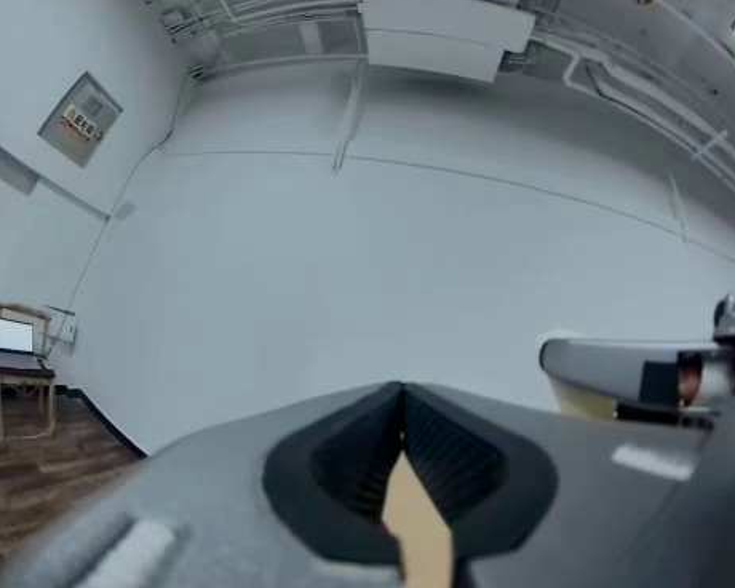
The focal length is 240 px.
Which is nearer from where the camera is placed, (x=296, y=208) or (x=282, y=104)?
(x=296, y=208)

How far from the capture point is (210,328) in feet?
3.63

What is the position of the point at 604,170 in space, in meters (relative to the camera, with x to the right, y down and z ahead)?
(1.588, -0.795, 1.047)

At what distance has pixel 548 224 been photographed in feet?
3.39

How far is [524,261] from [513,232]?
157mm

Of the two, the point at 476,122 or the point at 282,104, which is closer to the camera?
the point at 476,122

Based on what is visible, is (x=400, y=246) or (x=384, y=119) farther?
(x=384, y=119)

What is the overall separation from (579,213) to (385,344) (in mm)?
1292

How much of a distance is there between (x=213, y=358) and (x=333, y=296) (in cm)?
67.0

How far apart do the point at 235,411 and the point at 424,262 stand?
111.3cm

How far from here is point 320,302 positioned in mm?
1080

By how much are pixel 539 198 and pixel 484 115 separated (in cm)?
68.3

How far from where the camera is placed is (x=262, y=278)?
1.13 metres

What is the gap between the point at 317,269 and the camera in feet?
3.65

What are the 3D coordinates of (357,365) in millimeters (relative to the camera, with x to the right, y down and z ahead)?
(-45, 302, 1015)

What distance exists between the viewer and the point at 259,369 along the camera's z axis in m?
1.05

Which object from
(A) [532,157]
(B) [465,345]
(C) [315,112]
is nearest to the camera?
(B) [465,345]

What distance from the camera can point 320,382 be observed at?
3.330 feet

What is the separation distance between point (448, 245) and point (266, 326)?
3.038 feet

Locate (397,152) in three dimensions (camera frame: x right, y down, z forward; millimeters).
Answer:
(156, -784, 1193)

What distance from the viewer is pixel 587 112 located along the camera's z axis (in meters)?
1.14

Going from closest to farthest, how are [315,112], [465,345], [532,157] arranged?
1. [465,345]
2. [532,157]
3. [315,112]

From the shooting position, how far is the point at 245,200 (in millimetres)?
1230
